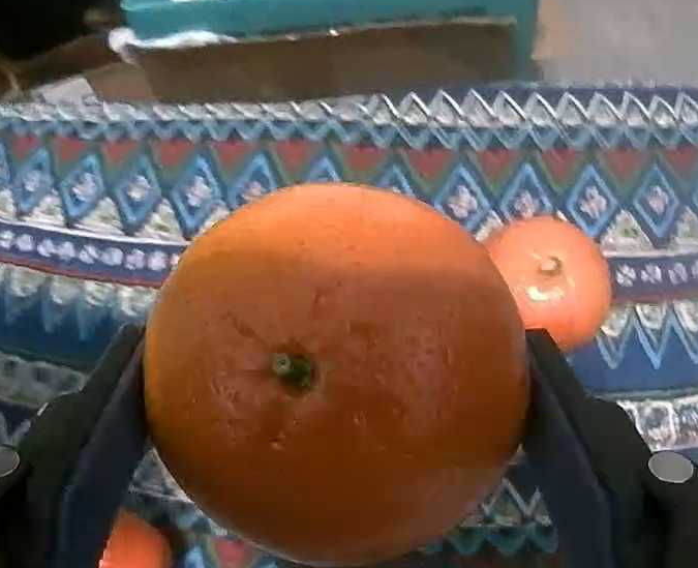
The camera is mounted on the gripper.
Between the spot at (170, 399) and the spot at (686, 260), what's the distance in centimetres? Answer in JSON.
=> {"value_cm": 29.4}
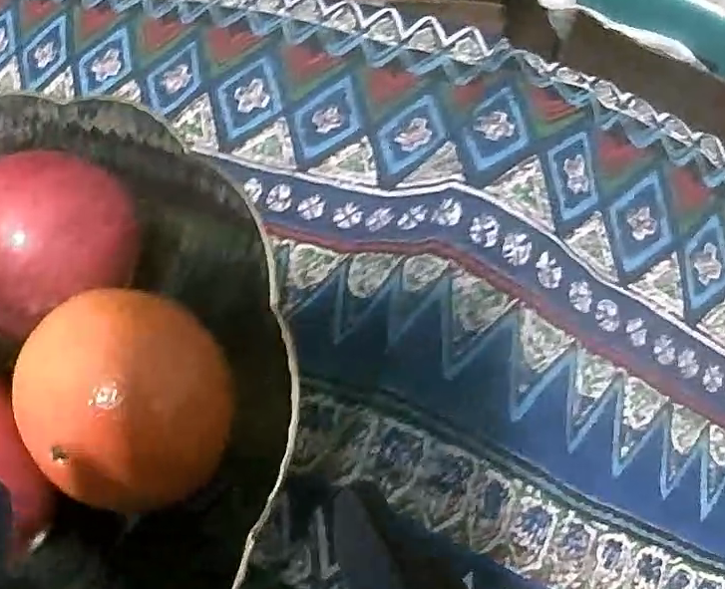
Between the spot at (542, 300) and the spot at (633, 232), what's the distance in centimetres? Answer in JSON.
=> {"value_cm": 5.6}
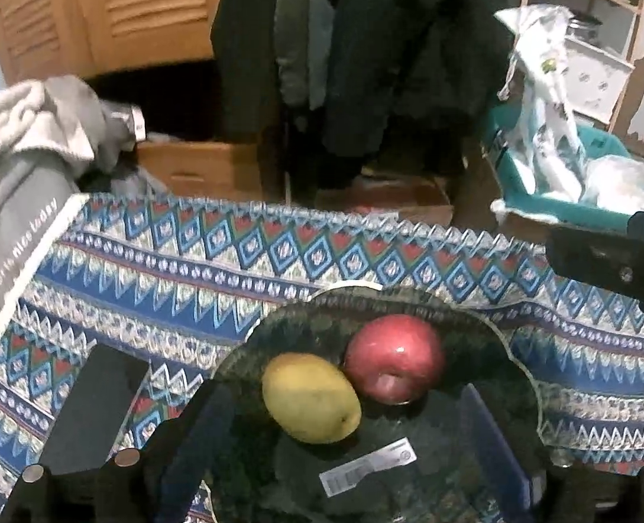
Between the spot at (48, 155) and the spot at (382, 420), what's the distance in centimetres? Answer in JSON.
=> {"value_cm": 51.8}
